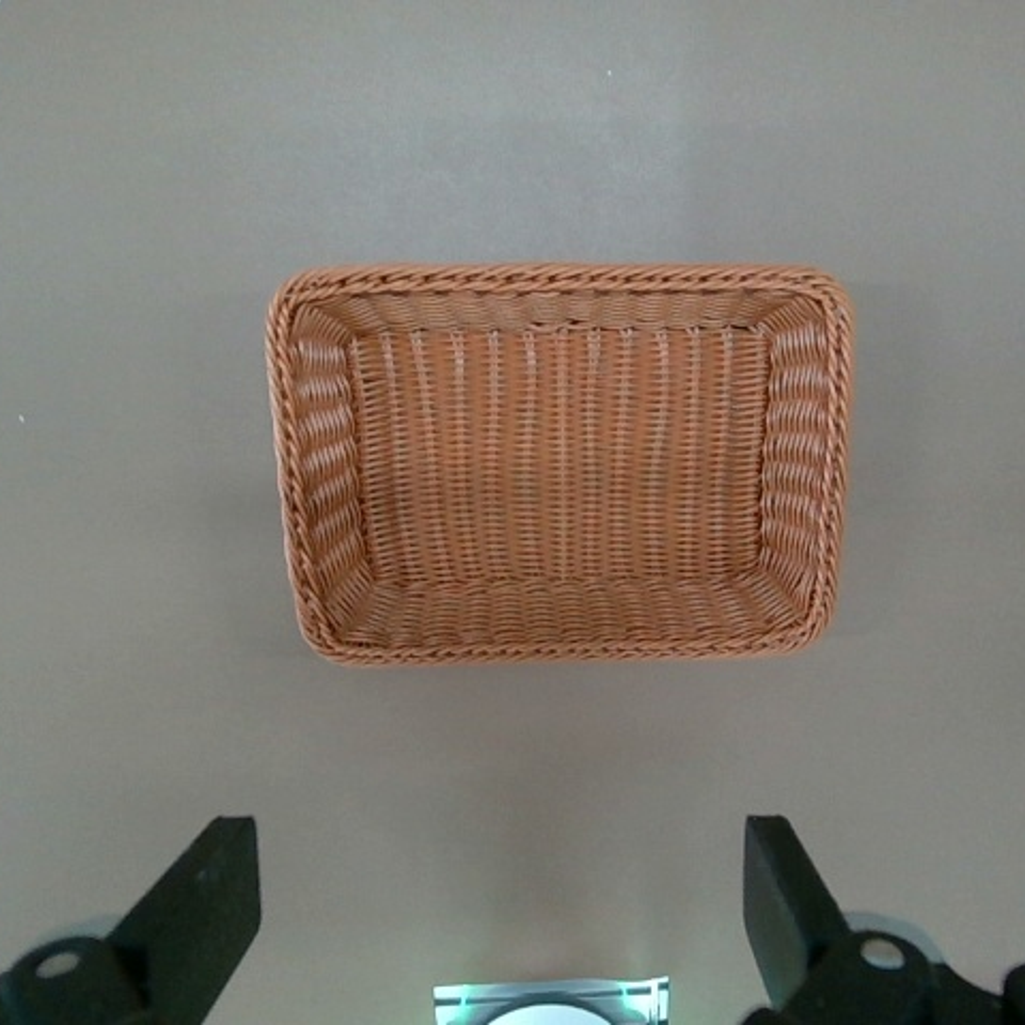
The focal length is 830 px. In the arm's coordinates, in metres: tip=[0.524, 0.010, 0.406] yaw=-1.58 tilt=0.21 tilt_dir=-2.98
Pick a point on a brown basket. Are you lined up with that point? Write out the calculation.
Brown basket: at (541, 460)
Going straight down, the gripper lands at: (516, 441)
Gap right in the picture ≈ 0.016 m
Gap up in the picture ≈ -0.013 m
Picture right, in the arm's axes = (cos(yaw), sin(yaw)) = (cos(-1.58), sin(-1.58)) = (-0.009, -1.000)
Picture up, in the arm's axes = (-sin(yaw), cos(yaw)) = (1.000, -0.009)
Move = gap right × picture right + gap up × picture up = 0.016 × (-0.009, -1.000) + (-0.013) × (1.000, -0.009) = (-0.013, -0.016) m
New position = tip + move = (0.524, 0.010) + (-0.013, -0.016) = (0.511, -0.006) m
Distance to move = √((-0.013)² + (-0.016)²) = 0.021 m
Lined up (within 0.02 m)? 0.021 ≥ 0.02, so no
